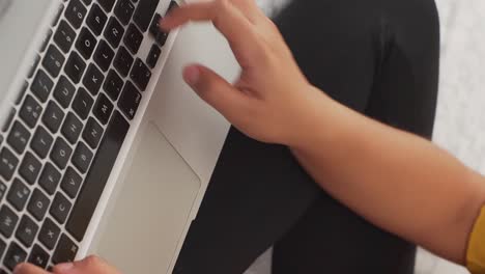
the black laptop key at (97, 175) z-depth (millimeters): 771
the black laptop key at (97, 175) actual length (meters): 0.090
